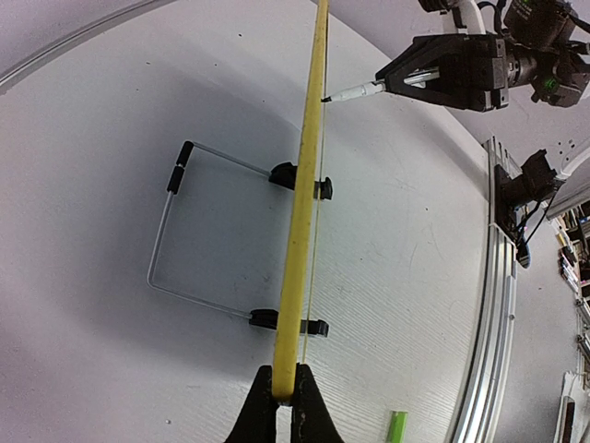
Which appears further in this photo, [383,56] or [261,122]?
[383,56]

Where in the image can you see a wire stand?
(176, 232)

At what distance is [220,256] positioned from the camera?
0.29 metres

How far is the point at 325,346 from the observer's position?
0.965 ft

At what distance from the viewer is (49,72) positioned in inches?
11.12

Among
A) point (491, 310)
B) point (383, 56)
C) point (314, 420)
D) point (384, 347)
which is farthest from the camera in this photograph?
point (383, 56)

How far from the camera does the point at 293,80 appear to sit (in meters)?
0.45

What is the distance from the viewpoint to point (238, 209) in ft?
1.04

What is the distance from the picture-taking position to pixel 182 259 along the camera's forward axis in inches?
10.71

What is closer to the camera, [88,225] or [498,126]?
[88,225]

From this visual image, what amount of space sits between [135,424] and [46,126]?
0.995 ft

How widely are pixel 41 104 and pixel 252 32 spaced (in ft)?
1.14

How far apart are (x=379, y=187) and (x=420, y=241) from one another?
0.317ft

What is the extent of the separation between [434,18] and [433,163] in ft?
1.13

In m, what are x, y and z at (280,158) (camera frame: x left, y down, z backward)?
(0.008, -0.069, -0.369)

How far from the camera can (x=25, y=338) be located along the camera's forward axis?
0.596ft

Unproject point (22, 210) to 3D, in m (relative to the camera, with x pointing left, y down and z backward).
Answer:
(0.246, -0.005, -0.219)

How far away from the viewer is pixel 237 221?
31.2cm
